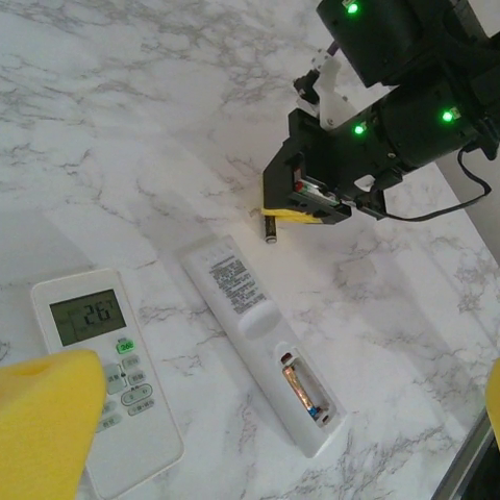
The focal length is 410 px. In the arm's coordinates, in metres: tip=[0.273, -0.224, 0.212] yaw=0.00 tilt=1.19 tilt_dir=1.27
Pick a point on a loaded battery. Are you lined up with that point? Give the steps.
Loaded battery: at (300, 385)
Spot straight below the gripper: (100, 448)
Offset right in the image ≈ 0.134 m
Offset up in the image ≈ 0.054 m
Image right, in the arm's axes = (cos(yaw), sin(yaw)) = (cos(0.00), sin(0.00)) = (1.000, 0.000)
Image up, in the arm's axes = (-sin(yaw), cos(yaw)) = (0.000, 1.000)
Move = offset right · image right + offset up · image up = 0.134 · (1.000, 0.000) + 0.054 · (0.000, 1.000) = (0.134, 0.054) m
Goal = tip + move = (0.273, -0.224) + (0.134, 0.054) = (0.407, -0.170) m
Distance to move = √(0.134² + 0.054²) = 0.144 m
Lined up (within 0.02 m)? 0.144 ≥ 0.02, so no
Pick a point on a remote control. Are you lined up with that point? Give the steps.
Remote control: at (257, 323)
Spot straight below the gripper: (100, 448)
Offset right in the image ≈ 0.093 m
Offset up in the image ≈ 0.096 m
Image right, in the arm's axes = (cos(yaw), sin(yaw)) = (cos(0.00), sin(0.00)) = (1.000, 0.000)
Image up, in the arm's axes = (-sin(yaw), cos(yaw)) = (0.000, 1.000)
Move = offset right · image right + offset up · image up = 0.093 · (1.000, 0.000) + 0.096 · (0.000, 1.000) = (0.093, 0.096) m
Goal = tip + move = (0.273, -0.224) + (0.093, 0.096) = (0.366, -0.128) m
Distance to move = √(0.093² + 0.096²) = 0.134 m
Lined up (within 0.02 m)? 0.134 ≥ 0.02, so no
